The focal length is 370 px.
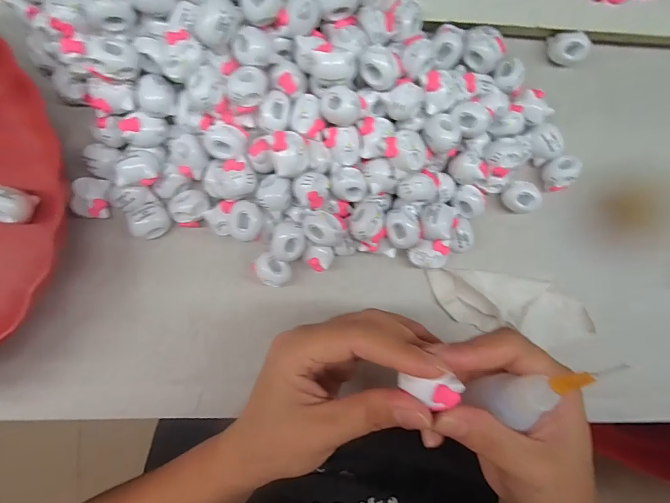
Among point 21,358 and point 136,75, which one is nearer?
point 136,75

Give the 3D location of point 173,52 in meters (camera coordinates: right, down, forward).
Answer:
(-0.088, -0.108, 0.202)

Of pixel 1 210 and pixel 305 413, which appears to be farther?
pixel 1 210

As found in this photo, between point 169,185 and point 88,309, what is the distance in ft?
0.336

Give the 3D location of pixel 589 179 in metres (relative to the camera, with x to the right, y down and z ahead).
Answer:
(0.217, -0.061, 0.329)

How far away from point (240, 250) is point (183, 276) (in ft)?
0.141

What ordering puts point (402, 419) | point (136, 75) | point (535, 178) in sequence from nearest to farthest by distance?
1. point (402, 419)
2. point (136, 75)
3. point (535, 178)

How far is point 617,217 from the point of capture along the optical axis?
12.10 inches

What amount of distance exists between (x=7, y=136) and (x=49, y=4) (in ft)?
0.302

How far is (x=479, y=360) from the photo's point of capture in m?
0.162

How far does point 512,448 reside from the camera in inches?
6.49

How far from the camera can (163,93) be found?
0.217 meters

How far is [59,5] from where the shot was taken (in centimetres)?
20.6

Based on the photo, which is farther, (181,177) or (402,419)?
(181,177)

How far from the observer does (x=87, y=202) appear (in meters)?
0.231

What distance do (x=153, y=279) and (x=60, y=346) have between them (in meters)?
0.075

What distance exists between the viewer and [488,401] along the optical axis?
17.1 cm

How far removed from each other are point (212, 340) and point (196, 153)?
0.124 m

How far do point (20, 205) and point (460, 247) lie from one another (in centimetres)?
28.3

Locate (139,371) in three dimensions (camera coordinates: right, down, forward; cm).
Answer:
(-13.4, 8.2, 25.0)

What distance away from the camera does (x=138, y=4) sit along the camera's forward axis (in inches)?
8.17

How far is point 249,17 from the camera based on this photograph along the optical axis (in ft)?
0.701

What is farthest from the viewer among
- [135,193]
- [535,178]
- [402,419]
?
[535,178]
